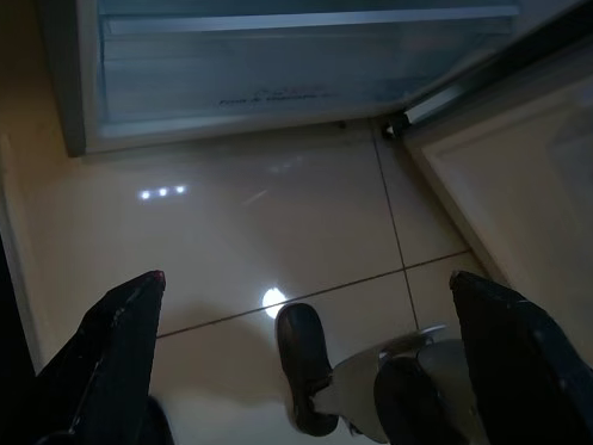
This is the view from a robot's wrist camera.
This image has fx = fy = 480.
depth of point column 424, row 69
Give it in cm.
60.7

how far away is point column 175, row 166 from point column 354, row 269
Give it in cm.
30.8

Is point column 148, row 177 nearer the camera than point column 354, row 269 is?
Yes

depth from camera for point column 483, row 68
Give it in cm.
59.9

For this image, is point column 304, row 345 less than 100 centimetres away from the camera?
Yes

So how far away from us is point column 175, row 166 in this picture? Give it in cm.
63.4

Give me the direct distance from point column 148, row 177 to point column 424, row 69. Give it in cm.
37.7

